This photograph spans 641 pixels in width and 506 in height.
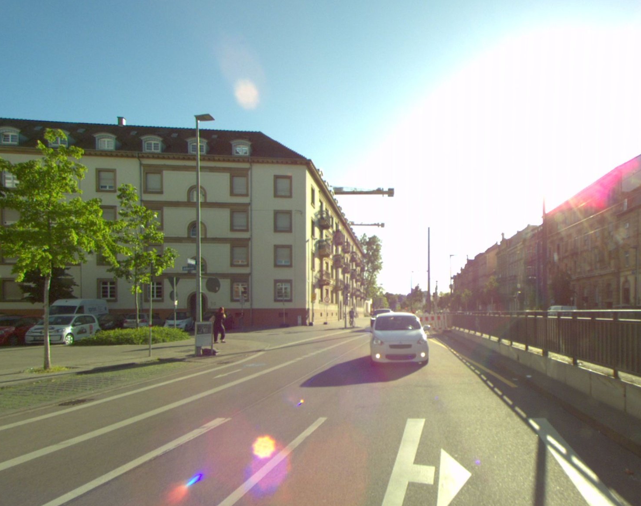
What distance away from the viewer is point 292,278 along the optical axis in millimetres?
37293

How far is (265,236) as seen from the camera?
37.9 m

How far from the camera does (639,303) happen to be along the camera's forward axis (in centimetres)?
3891

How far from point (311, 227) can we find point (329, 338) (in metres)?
17.3

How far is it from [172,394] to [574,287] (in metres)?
63.0

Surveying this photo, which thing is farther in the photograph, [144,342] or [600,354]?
[144,342]

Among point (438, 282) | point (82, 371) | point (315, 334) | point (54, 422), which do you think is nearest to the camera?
point (54, 422)

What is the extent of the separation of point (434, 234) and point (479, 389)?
33464 mm

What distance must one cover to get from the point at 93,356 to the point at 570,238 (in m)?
64.8

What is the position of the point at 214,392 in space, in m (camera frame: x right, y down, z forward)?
(-2.32, 3.15, 9.04)

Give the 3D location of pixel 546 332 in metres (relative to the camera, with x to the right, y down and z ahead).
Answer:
(4.82, 1.64, 7.64)

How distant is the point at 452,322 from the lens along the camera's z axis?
74.8 ft

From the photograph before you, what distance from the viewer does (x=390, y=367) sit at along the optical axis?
36.8ft

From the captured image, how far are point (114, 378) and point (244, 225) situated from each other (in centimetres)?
2750

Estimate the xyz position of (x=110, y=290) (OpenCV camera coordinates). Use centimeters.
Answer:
(-1777, 353, 3797)

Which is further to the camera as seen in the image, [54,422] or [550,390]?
[54,422]

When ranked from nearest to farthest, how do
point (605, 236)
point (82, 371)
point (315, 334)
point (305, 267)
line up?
point (82, 371), point (315, 334), point (305, 267), point (605, 236)

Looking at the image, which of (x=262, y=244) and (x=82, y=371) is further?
(x=262, y=244)

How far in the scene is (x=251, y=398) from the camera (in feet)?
27.1

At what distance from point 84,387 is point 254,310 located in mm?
26785

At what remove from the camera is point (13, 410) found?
8.27 metres

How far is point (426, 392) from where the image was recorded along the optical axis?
767 centimetres

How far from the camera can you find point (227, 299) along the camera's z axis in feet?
122
